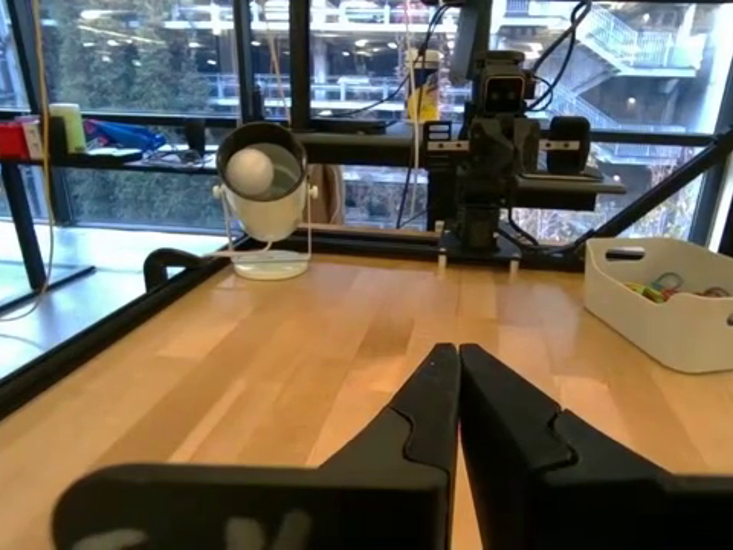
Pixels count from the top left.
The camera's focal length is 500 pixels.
sensor-to-point at (x=55, y=112) distance: 2.17 m
measured depth of the point at (x=17, y=313): 2.67 m
the point at (x=208, y=40) depth (from camera): 3.00 m
nearer to lens (the point at (x=610, y=347) / the point at (x=5, y=255)): The point at (x=610, y=347)
point-to-point distance the point at (x=55, y=112)–the point at (x=17, y=313): 1.14 m
